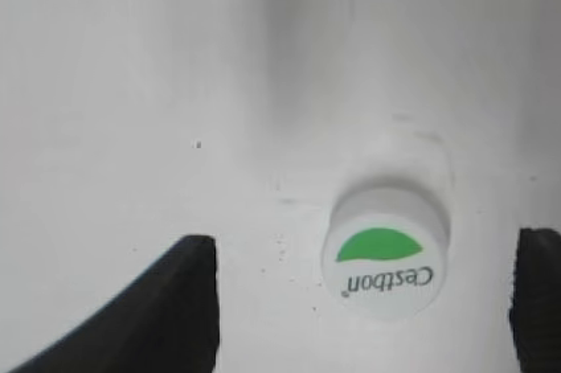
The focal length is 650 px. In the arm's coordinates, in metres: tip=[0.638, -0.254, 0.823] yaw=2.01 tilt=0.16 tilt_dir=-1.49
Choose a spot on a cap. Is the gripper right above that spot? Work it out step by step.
Cap: at (384, 261)
Going straight down, the gripper lands at: (387, 198)
Error right in the picture ≈ 0.000 m
Error up in the picture ≈ -0.014 m
Picture right, in the arm's axes = (cos(yaw), sin(yaw)) = (cos(2.01), sin(2.01)) = (-0.425, 0.905)
Picture up, in the arm's axes = (-sin(yaw), cos(yaw)) = (-0.905, -0.425)
Move = error right × picture right + error up × picture up = 0.000 × (-0.425, 0.905) + (-0.014) × (-0.905, -0.425) = (0.013, 0.006) m
New position = tip + move = (0.638, -0.254) + (0.013, 0.006) = (0.651, -0.248) m
Length of the move = √(0.013² + 0.006²) = 0.014 m
Lined up (within 0.02 m)? 0.014 < 0.02, so yes
